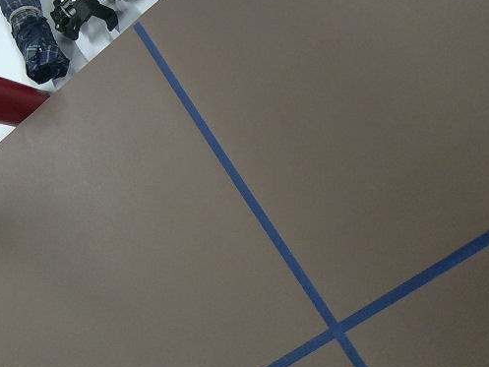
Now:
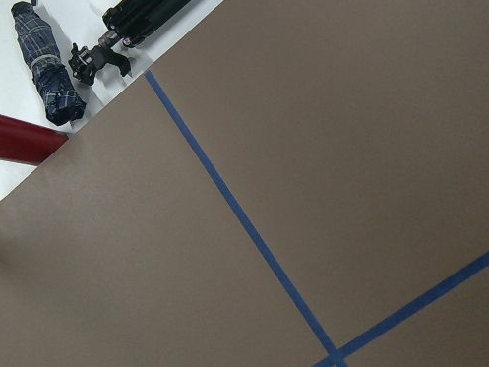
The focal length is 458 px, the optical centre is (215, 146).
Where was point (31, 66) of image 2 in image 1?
[10, 18]
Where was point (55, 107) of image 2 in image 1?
[36, 63]
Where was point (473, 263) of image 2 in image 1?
[488, 233]
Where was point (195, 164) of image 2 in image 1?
[188, 125]
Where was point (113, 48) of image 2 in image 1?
[99, 0]
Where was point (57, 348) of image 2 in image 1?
[39, 319]
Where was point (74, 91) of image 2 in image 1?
[56, 47]
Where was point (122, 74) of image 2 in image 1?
[109, 28]
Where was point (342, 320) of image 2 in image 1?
[345, 292]
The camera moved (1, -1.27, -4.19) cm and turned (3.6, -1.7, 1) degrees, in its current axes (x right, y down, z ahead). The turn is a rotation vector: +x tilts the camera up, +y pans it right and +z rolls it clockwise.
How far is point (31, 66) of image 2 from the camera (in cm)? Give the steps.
Same point in image 1: (10, 18)
Lens distortion: small
Without the rotation = (10, 18) rotated by (-3.6, 1.7, -1) degrees = (27, 53)
Parallax in y = 53 - 66 = -13 px
Pixels from centre = 53 - 146 = -93 px
Depth = (focal length * move down - pixels from centre * move ahead) / parallax = (458 * (-1.27) - (-93) * (-4.19)) / (-13) = (-581.66 - 389.67) / (-13) = -971.33 / (-13) = 74.7 cm
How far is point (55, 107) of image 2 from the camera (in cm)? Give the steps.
Same point in image 1: (36, 63)
Lens distortion: small
Without the rotation = (36, 63) rotated by (-3.6, 1.7, -1) degrees = (52, 96)
Parallax in y = 96 - 107 = -11 px
Pixels from centre = 96 - 146 = -50 px
Depth = (focal length * move down - pixels from centre * move ahead) / parallax = (458 * (-1.27) - (-50) * (-4.19)) / (-11) = (-581.66 - 209.5) / (-11) = -791.16 / (-11) = 71.9 cm
